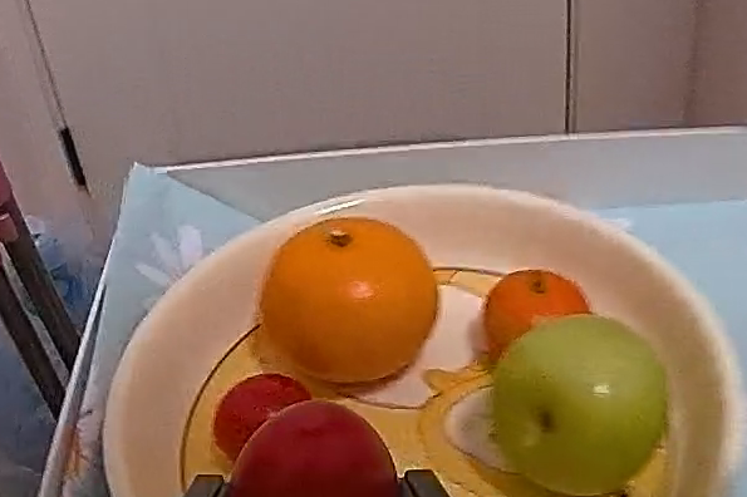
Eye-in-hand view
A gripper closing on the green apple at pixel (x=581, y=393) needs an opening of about 5.1 centimeters.
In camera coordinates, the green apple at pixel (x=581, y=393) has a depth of 25.2 centimeters.
